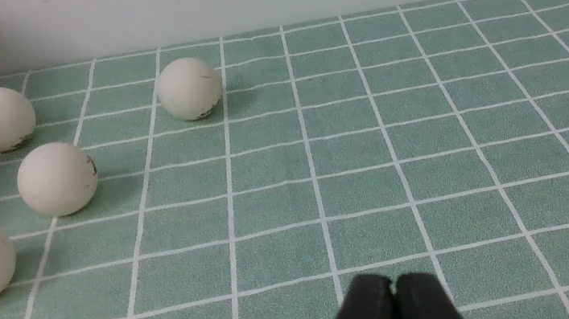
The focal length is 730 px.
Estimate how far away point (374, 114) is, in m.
0.466
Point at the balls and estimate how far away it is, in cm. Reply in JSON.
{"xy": [56, 179], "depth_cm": 39.0}
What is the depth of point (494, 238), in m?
0.360
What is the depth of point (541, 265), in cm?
34.2
